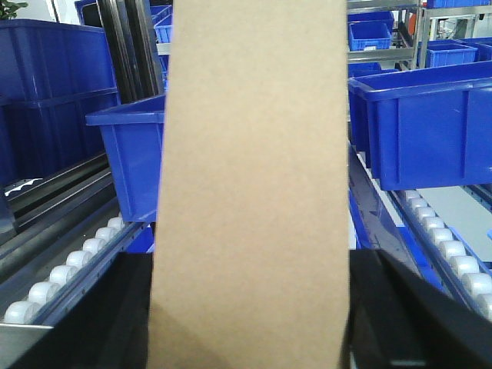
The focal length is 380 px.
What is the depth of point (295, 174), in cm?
9.0
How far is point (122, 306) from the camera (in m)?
0.08
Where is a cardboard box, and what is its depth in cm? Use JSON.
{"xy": [250, 177], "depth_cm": 9.0}
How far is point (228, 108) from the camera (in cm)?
9.2
